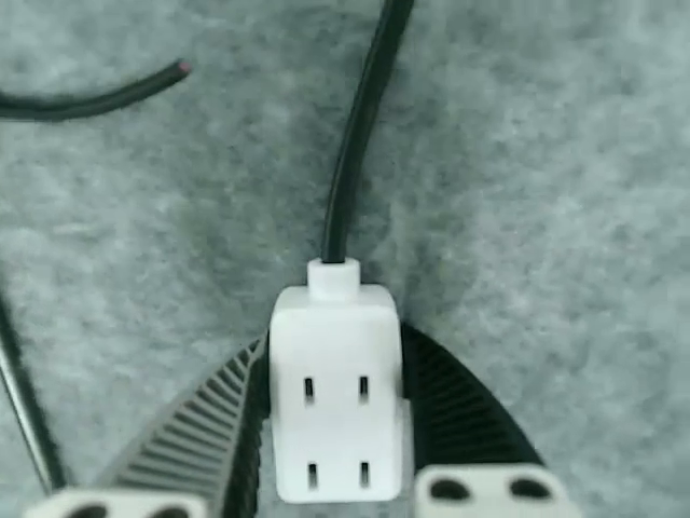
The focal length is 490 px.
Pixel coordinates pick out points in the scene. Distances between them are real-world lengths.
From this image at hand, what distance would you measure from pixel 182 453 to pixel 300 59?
7.3cm

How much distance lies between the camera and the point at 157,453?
0.264ft

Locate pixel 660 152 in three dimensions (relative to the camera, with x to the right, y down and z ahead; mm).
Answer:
(67, -21, 101)

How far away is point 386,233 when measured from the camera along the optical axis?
11.0 cm

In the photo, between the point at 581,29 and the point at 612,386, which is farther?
the point at 612,386

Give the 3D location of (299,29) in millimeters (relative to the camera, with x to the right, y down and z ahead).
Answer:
(-6, -42, 92)

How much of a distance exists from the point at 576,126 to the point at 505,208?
2.1cm

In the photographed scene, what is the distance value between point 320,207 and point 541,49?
0.053m

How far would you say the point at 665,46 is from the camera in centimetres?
9.2

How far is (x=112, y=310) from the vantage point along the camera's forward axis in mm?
121

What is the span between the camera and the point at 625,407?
0.133m

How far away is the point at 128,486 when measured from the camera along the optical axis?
75 millimetres

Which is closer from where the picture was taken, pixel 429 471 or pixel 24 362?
pixel 429 471

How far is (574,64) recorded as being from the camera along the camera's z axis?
0.094 meters

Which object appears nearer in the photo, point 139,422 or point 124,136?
point 124,136

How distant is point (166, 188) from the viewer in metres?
0.106

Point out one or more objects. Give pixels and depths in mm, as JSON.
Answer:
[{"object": "mat", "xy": [560, 162], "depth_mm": 102}]

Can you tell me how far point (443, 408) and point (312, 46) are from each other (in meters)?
0.072
